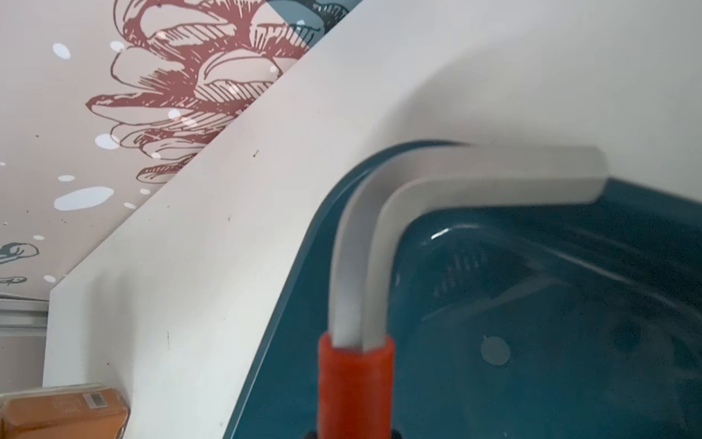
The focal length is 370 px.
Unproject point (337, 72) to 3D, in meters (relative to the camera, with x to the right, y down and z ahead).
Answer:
(-0.009, -0.095, 0.266)

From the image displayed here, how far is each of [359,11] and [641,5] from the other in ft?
0.538

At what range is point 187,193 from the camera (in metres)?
0.351

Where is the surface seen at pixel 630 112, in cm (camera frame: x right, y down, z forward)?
(11.3, -4.0, 15.5)

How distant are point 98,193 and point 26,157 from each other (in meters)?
0.068

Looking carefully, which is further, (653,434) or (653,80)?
(653,80)

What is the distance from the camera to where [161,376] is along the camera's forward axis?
1.009 feet

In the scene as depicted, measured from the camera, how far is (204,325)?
0.289 meters

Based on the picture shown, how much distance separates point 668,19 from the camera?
6.13 inches

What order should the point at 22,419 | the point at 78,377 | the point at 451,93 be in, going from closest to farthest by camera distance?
the point at 451,93 → the point at 22,419 → the point at 78,377

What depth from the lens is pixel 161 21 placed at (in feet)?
0.889

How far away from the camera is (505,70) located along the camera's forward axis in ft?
0.629

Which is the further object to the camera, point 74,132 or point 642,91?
point 74,132

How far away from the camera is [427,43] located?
0.224 m

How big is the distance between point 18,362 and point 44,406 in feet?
1.002

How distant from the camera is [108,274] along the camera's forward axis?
41.1 centimetres

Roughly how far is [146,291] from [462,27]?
336 millimetres

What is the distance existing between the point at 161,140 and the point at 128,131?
2.7 cm

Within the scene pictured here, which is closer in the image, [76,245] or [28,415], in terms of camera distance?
[28,415]

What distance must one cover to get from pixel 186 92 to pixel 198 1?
7.5 cm

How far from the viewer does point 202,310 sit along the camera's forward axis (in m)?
0.294

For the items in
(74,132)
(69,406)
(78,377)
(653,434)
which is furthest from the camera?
(78,377)

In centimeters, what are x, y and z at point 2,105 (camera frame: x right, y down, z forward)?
(-27.0, -8.1, 28.9)
